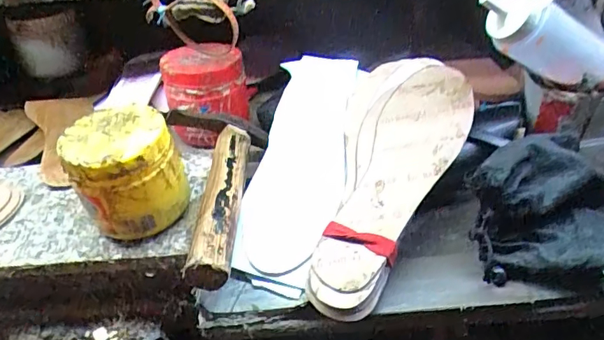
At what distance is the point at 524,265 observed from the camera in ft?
1.357

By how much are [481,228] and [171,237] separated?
275mm

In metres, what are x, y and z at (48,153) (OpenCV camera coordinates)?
(-0.294, -0.020, 0.583)

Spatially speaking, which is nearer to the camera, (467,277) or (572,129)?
(467,277)

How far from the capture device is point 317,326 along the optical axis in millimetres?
423

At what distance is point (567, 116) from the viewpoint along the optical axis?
1.585 feet

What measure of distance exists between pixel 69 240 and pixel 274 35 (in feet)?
1.086

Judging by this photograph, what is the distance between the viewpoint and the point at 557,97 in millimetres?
486

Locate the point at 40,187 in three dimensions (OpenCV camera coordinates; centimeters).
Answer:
(-28.4, 1.9, 54.6)

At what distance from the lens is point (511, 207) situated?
1.323ft

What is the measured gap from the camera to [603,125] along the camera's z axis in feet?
1.604

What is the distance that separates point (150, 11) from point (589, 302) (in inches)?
17.56

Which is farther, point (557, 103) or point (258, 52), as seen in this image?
point (258, 52)

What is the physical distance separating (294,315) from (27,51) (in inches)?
25.21

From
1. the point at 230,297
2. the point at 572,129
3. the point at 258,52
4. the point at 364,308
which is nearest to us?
the point at 364,308

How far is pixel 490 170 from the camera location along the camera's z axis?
40.3 cm

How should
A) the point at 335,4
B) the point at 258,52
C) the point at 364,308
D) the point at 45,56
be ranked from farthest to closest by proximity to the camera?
the point at 45,56 → the point at 258,52 → the point at 335,4 → the point at 364,308

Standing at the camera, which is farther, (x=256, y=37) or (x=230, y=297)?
(x=256, y=37)

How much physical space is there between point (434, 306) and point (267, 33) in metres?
0.372

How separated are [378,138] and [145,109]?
0.213 metres

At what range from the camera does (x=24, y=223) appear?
504mm

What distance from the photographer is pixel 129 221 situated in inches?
17.55

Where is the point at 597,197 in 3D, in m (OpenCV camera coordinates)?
(0.248, 0.023, 0.421)
